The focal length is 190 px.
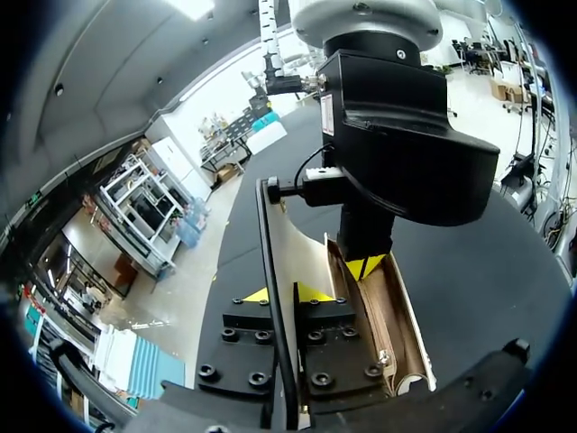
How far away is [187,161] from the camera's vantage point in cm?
464.1

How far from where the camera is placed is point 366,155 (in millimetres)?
64

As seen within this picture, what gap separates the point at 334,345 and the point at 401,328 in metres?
0.148

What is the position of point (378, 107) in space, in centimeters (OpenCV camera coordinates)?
(4.0, -4.7, 6.8)

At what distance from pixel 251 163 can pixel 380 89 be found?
1.247 metres

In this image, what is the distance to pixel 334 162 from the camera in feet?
0.365

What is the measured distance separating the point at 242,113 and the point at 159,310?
16.525 feet

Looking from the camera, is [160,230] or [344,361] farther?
[160,230]

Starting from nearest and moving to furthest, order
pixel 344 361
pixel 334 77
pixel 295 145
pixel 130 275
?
pixel 344 361
pixel 334 77
pixel 295 145
pixel 130 275

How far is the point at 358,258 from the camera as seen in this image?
0.515 ft

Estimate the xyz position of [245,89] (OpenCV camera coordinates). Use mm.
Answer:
(-1177, -3437, 4365)

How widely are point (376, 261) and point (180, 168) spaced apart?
203.67 inches

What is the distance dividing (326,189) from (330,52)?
89 millimetres

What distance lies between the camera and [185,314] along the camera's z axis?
175.3cm

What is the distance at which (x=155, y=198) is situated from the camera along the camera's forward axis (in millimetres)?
3395

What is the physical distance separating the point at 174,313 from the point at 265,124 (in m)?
2.602

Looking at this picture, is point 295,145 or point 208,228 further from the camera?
point 208,228

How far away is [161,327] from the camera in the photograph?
69.26 inches

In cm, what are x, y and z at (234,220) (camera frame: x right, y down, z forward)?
(-20.2, 2.3, 70.3)

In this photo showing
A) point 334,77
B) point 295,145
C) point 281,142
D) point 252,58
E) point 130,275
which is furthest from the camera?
point 252,58

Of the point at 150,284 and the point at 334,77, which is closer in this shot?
the point at 334,77

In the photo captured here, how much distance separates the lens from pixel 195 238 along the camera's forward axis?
3.017 m

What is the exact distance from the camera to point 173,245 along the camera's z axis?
10.837 feet
